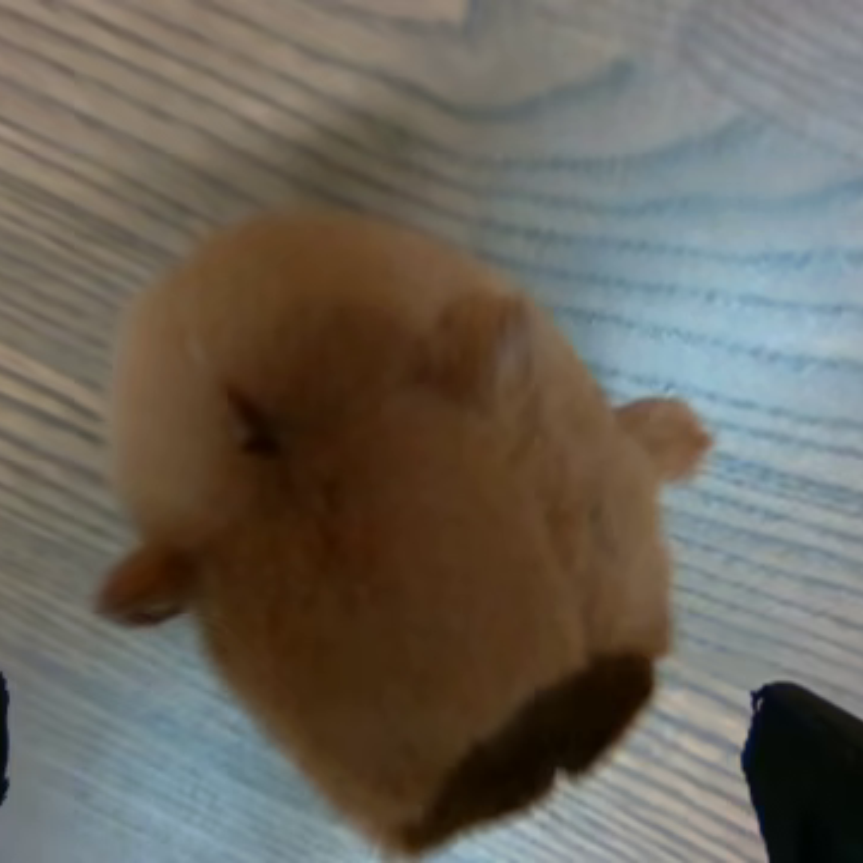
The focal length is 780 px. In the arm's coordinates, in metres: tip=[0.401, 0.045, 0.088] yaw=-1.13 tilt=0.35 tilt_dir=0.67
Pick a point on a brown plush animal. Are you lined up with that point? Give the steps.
Brown plush animal: pixel (389, 480)
Where the gripper would land: (377, 709)
Gap right in the picture ≈ 0.002 m
Gap up in the picture ≈ 0.029 m
Picture right, in the arm's axes = (cos(yaw), sin(yaw)) = (cos(-1.13), sin(-1.13)) = (0.427, -0.904)
Picture up, in the arm's axes = (-sin(yaw), cos(yaw)) = (0.904, 0.427)
Move = gap right × picture right + gap up × picture up = 0.002 × (0.427, -0.904) + 0.029 × (0.904, 0.427) = (0.027, 0.011) m
Target = tip + move = (0.401, 0.045) + (0.027, 0.011) = (0.428, 0.056) m
Length of the move = √(0.027² + 0.011²) = 0.029 m
Lined up (within 0.02 m)? 0.029 ≥ 0.02, so no
